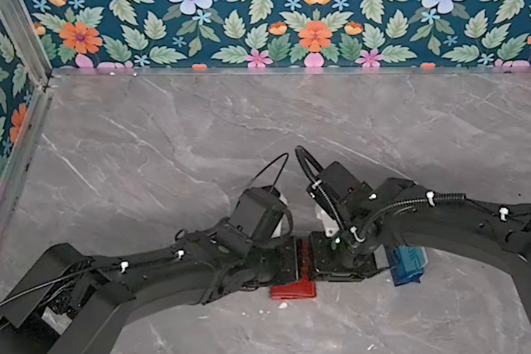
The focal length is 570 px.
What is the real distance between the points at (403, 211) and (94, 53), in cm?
83.9
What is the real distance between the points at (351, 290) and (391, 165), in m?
0.266
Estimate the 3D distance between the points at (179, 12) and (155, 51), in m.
0.125
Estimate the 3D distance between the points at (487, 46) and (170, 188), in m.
0.724
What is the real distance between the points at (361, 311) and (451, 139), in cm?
40.2
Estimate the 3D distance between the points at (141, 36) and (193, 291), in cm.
70.7
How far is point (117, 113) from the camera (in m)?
1.177
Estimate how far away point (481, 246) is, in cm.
57.8
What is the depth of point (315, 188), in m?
0.780
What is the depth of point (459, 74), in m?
1.235
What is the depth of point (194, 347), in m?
0.876
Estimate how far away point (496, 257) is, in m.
0.562
